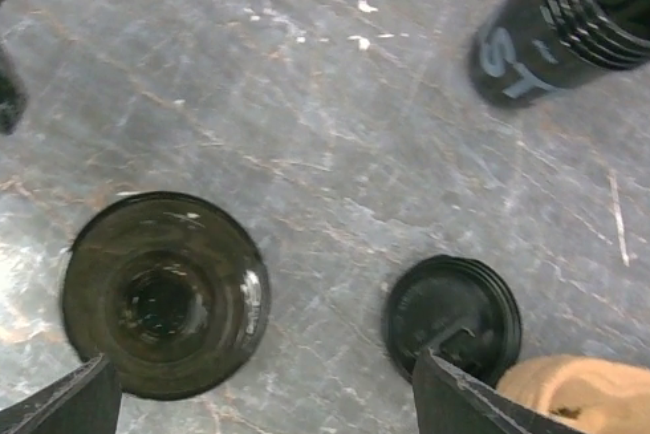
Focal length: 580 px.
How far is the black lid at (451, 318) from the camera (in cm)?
38.1
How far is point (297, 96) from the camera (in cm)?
36.0
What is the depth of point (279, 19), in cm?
36.0
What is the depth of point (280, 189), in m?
0.354
